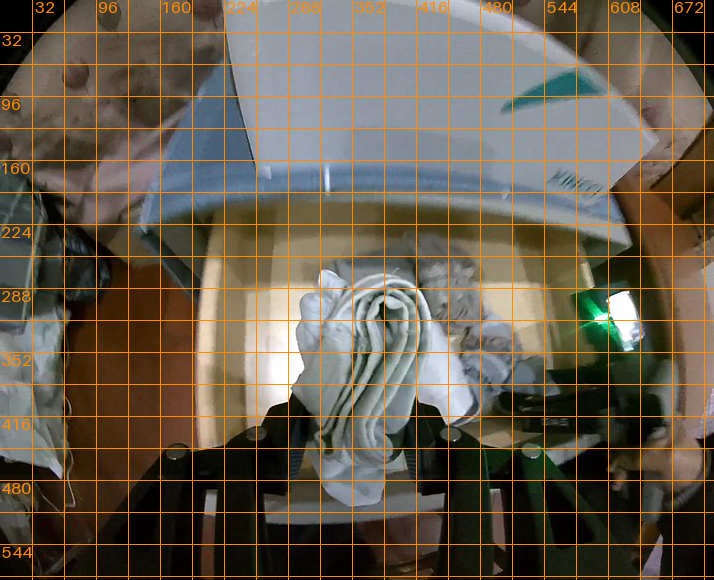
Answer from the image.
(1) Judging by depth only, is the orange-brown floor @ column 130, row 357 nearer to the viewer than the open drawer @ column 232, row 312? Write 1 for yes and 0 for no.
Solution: 0
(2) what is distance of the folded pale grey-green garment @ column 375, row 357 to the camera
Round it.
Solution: 9 centimeters
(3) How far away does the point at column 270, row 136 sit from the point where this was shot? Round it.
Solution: 13 centimeters
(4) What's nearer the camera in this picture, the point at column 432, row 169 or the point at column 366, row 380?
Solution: The point at column 366, row 380
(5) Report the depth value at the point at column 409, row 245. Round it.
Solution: 26 centimeters
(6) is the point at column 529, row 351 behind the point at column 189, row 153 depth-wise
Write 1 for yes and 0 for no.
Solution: 1
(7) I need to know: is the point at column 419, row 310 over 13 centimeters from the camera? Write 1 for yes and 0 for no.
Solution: 0
